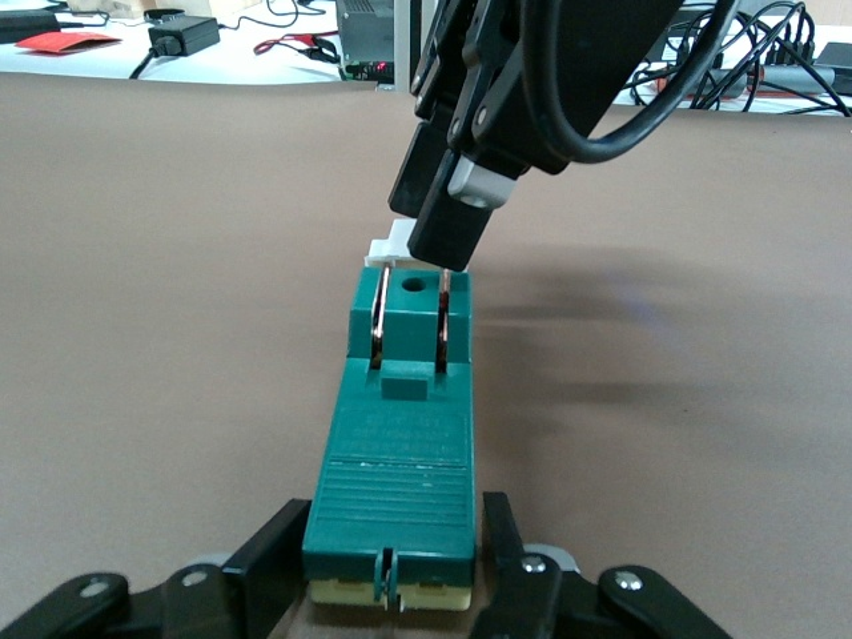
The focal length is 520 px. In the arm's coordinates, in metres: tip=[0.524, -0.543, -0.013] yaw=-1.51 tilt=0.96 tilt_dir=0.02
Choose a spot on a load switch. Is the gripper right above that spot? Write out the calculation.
Load switch: pixel (401, 426)
Where the gripper would land: (397, 520)
Offset right in the picture ≈ 0.002 m
Offset up in the picture ≈ 0.009 m
Picture right, in the arm's axes = (cos(yaw), sin(yaw)) = (cos(-1.51), sin(-1.51)) = (0.061, -0.998)
Picture up, in the arm's axes = (-sin(yaw), cos(yaw)) = (0.998, 0.061)
Move = offset right * picture right + offset up * picture up = 0.002 * (0.061, -0.998) + 0.009 * (0.998, 0.061) = (0.009, -0.001) m
New position = tip + move = (0.524, -0.543) + (0.009, -0.001) = (0.533, -0.544) m
Length of the move = sqrt(0.009^2 + (-0.001)^2) = 0.009 m
Lined up (within 0.02 m)? 0.009 < 0.02, so yes
